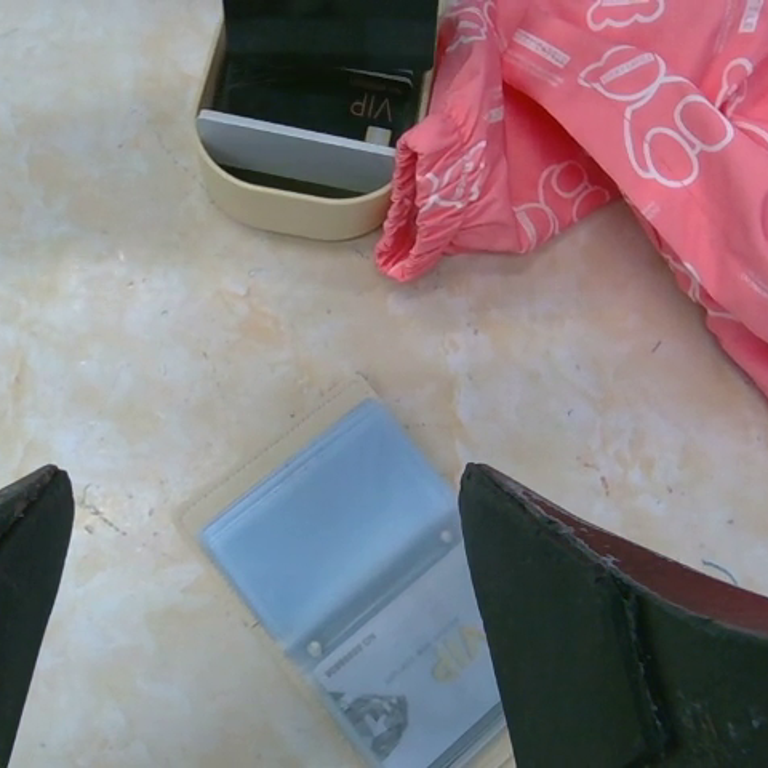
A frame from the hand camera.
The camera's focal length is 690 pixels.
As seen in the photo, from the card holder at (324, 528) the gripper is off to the left.
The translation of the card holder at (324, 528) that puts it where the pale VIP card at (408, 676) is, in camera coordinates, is 1.3 inches right, 2.1 inches down and 0.7 inches back.
